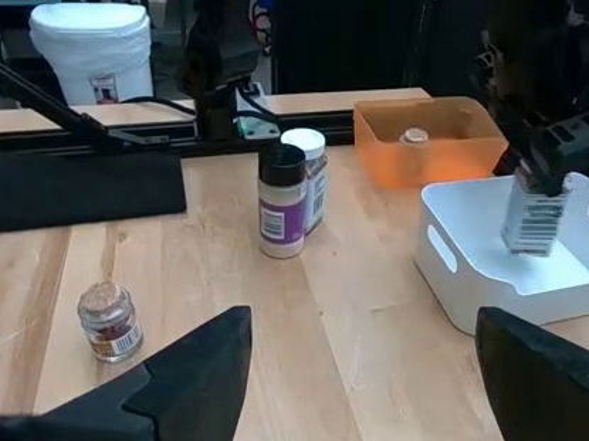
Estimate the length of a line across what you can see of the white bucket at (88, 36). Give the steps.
True size ≈ 41.5 cm
Opposite edges: (44, 55), (149, 50)
Apparent size = sqrt((149 - 44)^2 + (55 - 50)^2) = 105 px
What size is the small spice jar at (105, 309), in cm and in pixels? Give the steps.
True size ≈ 6.5 cm
Opposite edges: (97, 283), (122, 359)
Apparent size = sqrt((122 - 97)^2 + (359 - 283)^2) = 80 px
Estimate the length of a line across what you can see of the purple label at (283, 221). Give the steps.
True size ≈ 4.4 cm
Opposite edges: (260, 221), (304, 221)
Apparent size = 304 - 260 = 44 px
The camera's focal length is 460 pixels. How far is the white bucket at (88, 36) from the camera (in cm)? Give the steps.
Depth = focal length * true size / apparent size = 460 * 41.5 / 105 = 181.8 cm
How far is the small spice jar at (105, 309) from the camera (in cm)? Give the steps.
Depth = focal length * true size / apparent size = 460 * 6.5 / 80 = 37.4 cm
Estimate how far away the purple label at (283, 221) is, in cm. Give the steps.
Depth = focal length * true size / apparent size = 460 * 4.4 / 44 = 46.0 cm
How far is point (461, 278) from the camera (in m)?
0.393
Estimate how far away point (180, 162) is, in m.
0.579
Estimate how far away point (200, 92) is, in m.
0.574
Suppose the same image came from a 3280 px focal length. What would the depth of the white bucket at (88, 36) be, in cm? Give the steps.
Depth = focal length * true size / apparent size = 3280 * 41.5 / 105 = 1296.4 cm
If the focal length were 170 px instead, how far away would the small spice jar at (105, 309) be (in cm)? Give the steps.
Depth = focal length * true size / apparent size = 170 * 6.5 / 80 = 13.8 cm
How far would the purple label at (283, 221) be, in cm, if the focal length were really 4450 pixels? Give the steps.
Depth = focal length * true size / apparent size = 4450 * 4.4 / 44 = 445.0 cm
